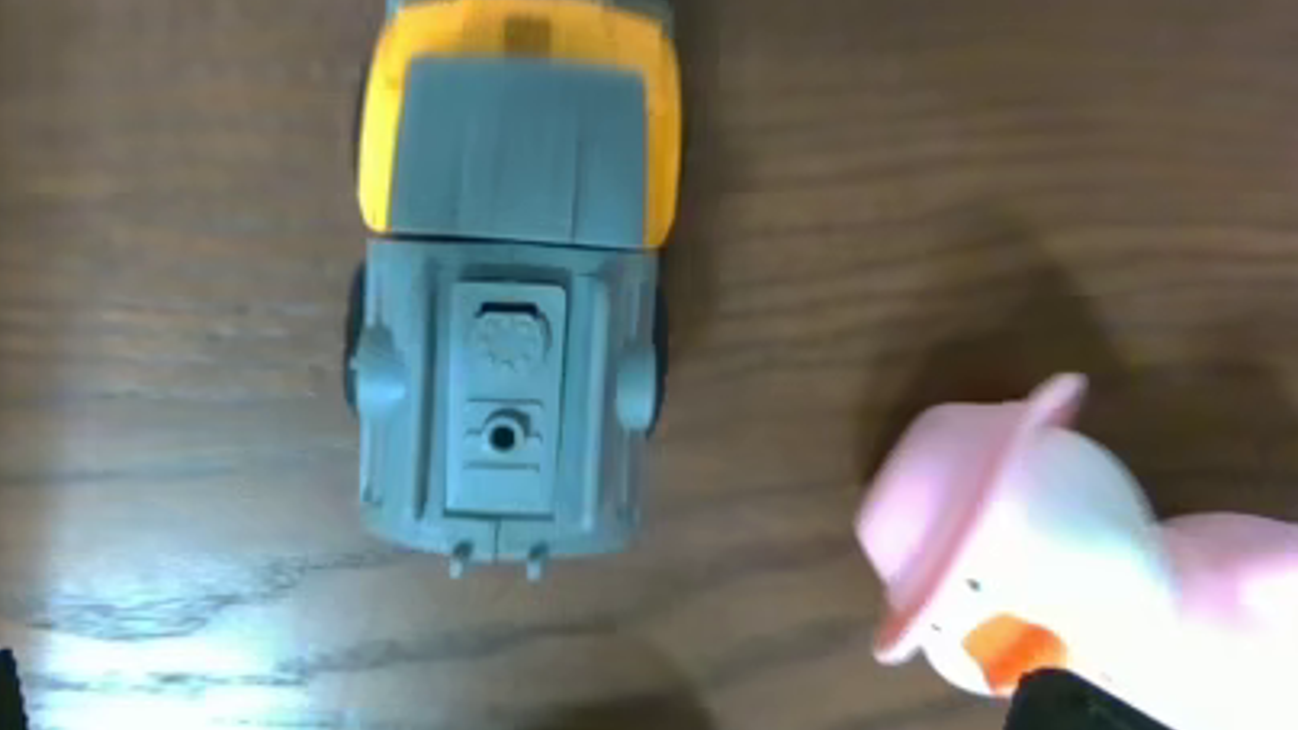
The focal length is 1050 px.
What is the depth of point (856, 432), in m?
0.232
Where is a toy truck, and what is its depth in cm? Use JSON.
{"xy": [518, 136], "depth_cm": 16.3}
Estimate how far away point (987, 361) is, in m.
0.230
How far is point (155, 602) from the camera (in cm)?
24.0
